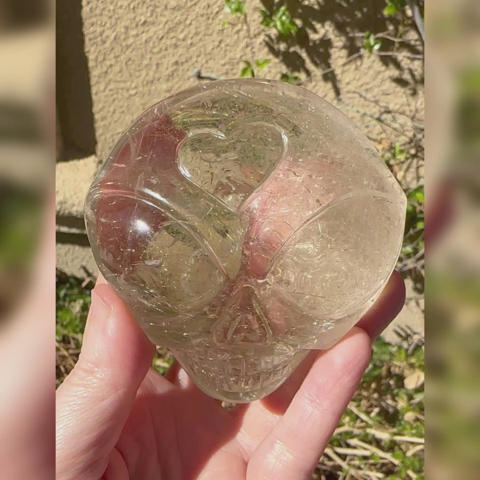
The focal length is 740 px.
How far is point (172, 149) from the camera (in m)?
0.24
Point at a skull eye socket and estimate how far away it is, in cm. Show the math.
Pixel: (153, 253)
Opposite edges: (90, 210), (213, 297)
Apparent span = sqrt((213 - 90)^2 + (297 - 210)^2) = 151 px
Actual span: about 4.8 cm
Depth = focal length * actual span / apparent span = 740 * 4.8 / 151 = 23.5 cm
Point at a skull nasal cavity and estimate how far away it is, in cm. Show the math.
Pixel: (242, 321)
Opposite edges: (234, 344), (253, 290)
Apparent span = sqrt((253 - 234)^2 + (344 - 290)^2) = 57 px
Actual span: about 1.9 cm
Depth = focal length * actual span / apparent span = 740 * 1.9 / 57 = 24.7 cm
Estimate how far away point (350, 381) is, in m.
0.26
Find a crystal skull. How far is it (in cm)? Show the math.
Pixel: (245, 229)
Opposite edges: (224, 82), (266, 394)
Apparent span = sqrt((266 - 224)^2 + (394 - 82)^2) = 315 px
Actual span: about 10.4 cm
Depth = focal length * actual span / apparent span = 740 * 10.4 / 315 = 24.4 cm
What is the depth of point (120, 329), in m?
0.25
